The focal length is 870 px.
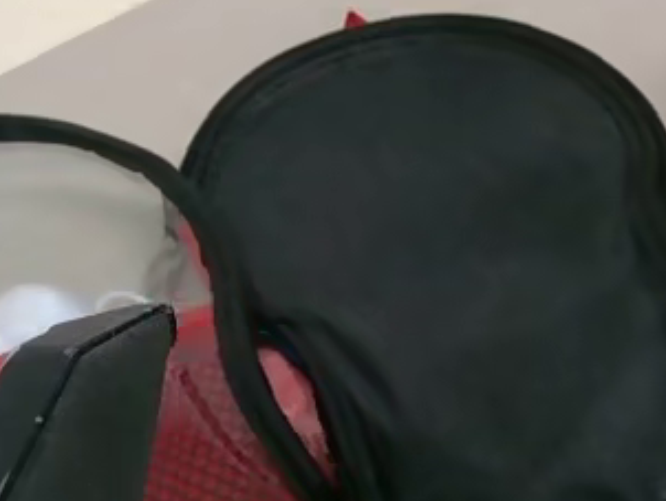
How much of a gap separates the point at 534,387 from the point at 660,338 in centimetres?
3.8

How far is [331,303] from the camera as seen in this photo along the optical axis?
9.93 inches

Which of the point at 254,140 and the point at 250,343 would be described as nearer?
the point at 250,343

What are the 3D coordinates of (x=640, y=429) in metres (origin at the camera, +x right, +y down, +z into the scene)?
(0.077, 0.045, 0.212)

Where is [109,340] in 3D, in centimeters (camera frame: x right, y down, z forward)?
(-2.2, 0.9, 8.6)

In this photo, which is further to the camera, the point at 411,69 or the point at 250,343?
the point at 411,69

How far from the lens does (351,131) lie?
29.5 cm

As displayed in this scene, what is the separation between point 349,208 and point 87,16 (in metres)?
0.277

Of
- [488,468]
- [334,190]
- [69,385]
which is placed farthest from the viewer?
[334,190]

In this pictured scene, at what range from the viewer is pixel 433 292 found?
0.822 feet

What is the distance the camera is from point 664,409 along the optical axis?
0.215 metres

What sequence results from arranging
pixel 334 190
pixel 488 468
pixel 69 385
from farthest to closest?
1. pixel 334 190
2. pixel 488 468
3. pixel 69 385

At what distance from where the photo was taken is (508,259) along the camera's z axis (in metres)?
0.255

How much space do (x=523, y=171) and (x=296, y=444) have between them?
0.119 m

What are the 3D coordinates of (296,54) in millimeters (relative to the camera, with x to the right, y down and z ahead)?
(-13, -70, 311)

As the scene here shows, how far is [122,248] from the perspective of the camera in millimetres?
312

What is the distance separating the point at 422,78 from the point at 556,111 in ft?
0.159

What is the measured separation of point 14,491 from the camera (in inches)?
2.55

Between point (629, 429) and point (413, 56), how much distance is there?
0.155 m

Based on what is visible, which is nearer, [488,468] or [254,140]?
[488,468]

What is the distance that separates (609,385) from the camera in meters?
0.222

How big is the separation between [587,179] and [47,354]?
219 millimetres

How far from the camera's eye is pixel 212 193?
0.283m
